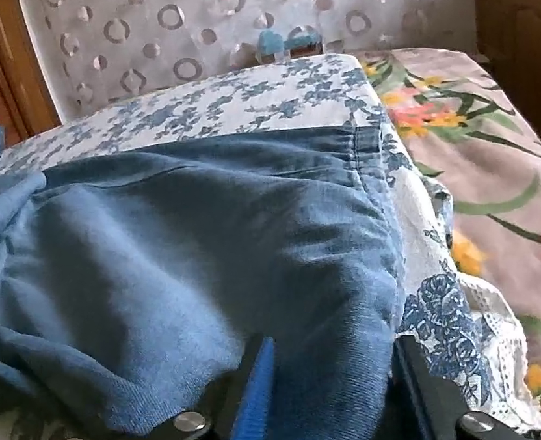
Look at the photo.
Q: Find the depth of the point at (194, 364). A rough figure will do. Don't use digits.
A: thirteen centimetres
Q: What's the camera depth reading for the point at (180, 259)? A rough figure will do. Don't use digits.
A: nineteen centimetres
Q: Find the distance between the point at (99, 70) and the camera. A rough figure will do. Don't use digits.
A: two hundred nine centimetres
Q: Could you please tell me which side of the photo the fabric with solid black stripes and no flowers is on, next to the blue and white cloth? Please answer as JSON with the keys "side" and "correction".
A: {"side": "right", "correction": "The fabric next to the blue and white cloth isn't striped in black; it is pinkish with orange and yellow flowers and green leaves."}
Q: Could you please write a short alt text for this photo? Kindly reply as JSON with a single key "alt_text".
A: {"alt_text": "A piece of blue fabric draped over a blue and white patterned cloth, with a floral fabric beside it and parts of a gripper at the bottom edge."}
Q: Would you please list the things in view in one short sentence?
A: There is a blue fabric item, a blue and white patterned cloth, a pink floral fabric, a pale surface with a ring pattern at the back, and parts of a gripper.
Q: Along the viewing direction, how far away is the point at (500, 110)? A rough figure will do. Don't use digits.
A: eighty-five centimetres
